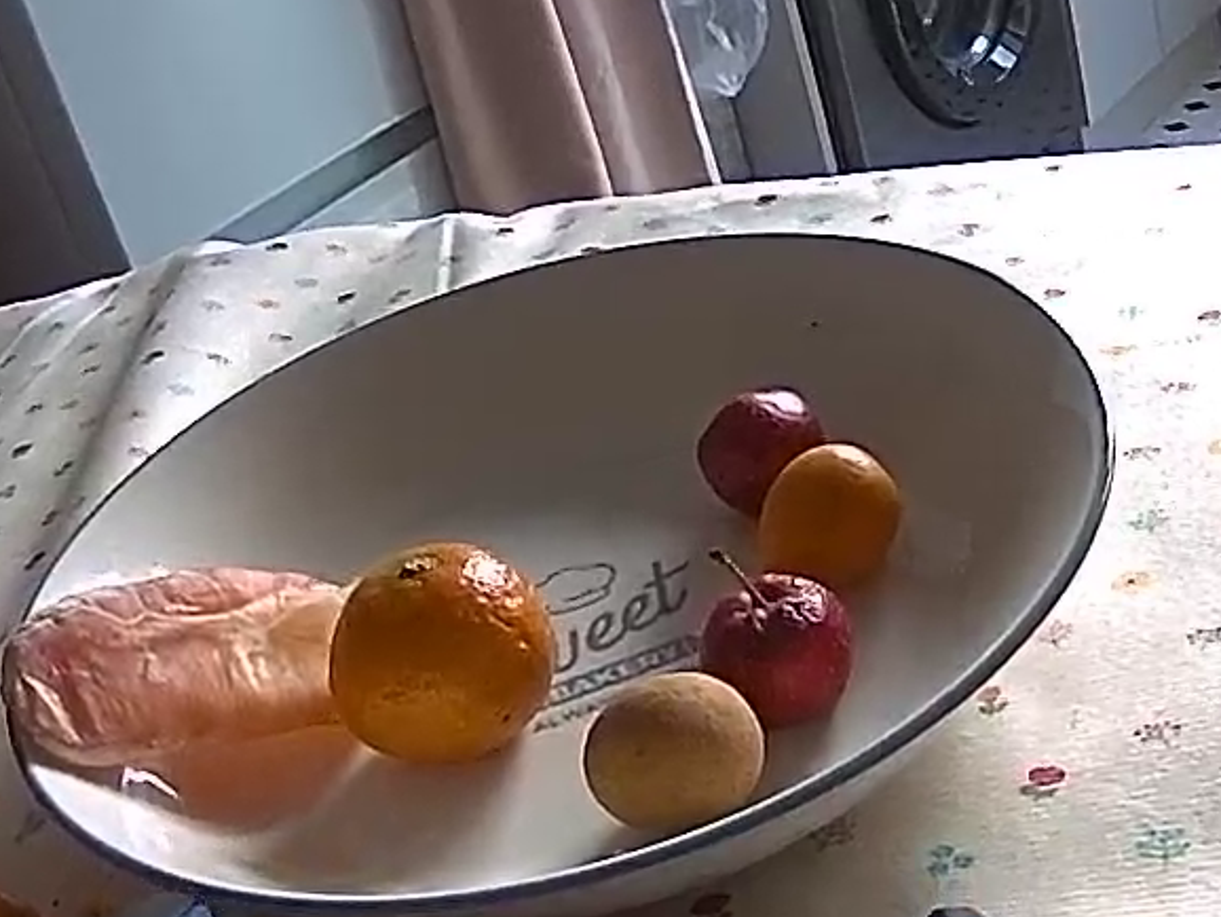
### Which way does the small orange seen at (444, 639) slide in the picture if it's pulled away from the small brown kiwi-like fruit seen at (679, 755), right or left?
Left

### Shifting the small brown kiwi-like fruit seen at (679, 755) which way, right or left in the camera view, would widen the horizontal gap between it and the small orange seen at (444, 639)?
Right

